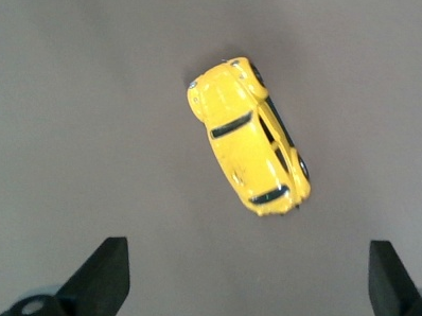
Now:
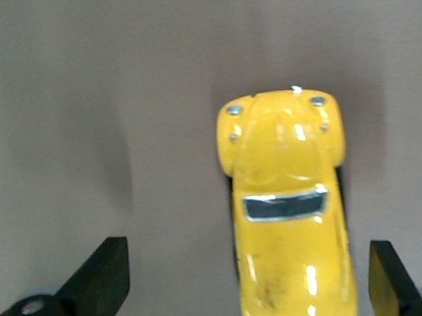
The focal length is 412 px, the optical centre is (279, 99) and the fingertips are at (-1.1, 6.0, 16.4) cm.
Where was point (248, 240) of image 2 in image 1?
[219, 151]
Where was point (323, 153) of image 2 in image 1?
[245, 91]
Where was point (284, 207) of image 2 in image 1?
[231, 127]
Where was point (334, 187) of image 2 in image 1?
[259, 108]
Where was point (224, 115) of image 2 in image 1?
[189, 89]
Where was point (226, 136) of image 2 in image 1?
[192, 100]
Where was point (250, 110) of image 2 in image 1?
[201, 82]
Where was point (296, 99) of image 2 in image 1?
[223, 66]
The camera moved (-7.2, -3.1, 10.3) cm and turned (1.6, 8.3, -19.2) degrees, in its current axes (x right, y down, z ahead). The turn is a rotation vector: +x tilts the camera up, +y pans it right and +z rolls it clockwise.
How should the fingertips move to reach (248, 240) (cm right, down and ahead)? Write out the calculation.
In image 1: (219, 151)
Lens distortion: small
Without the rotation = (219, 151) rotated by (-1.6, -8.3, 19.2) degrees = (141, 131)
Shift in y = 131 - 240 = -109 px
Pixels from centre = 131 - 99 = 32 px
Depth = (focal length × move down - pixels from centre × move ahead) / shift = (412 × (-3.1) - 32 × 10.3) / (-109) = (-1277.2 - 329.6) / (-109) = -1606.8 / (-109) = 14.7 cm
Right of the camera = (x - centre x) × depth / focal length = (248 - 279) × 14.7 / 412 = -1.1 cm
Down from the camera = (y - centre y) × depth / focal length = (240 - 99) × 14.7 / 412 = 5.0 cm
From the fingertips = (right, down, depth) - fingertips = (-1.1, 5.0, 14.7) - (-1.1, 6.0, 16.4) = (0.0, -1.0, -1.7) cm
Between the fingers? maybe
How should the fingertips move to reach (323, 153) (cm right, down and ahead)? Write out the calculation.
In image 1: (245, 91)
Lens distortion: small
Without the rotation = (245, 91) rotated by (-1.6, -8.3, 19.2) degrees = (188, 81)
Shift in x = 188 - 323 = -135 px
Pixels from centre = 188 - 279 = -91 px
Depth = (focal length × move right - pixels from centre × move ahead) / shift = (412 × (-7.2) - (-91) × 10.3) / (-135) = (-2966.4 - (-937.3)) / (-135) = -2029.1 / (-135) = 15.0 cm
Right of the camera = (x - centre x) × depth / focal length = (323 - 279) × 15.0 / 412 = 1.6 cm
Down from the camera = (y - centre y) × depth / focal length = (153 - 99) × 15.0 / 412 = 2.0 cm
From the fingertips = (right, down, depth) - fingertips = (1.6, 2.0, 15.0) - (-1.1, 6.0, 16.4) = (2.7, -4.0, -1.4) cm
Between the fingers? no
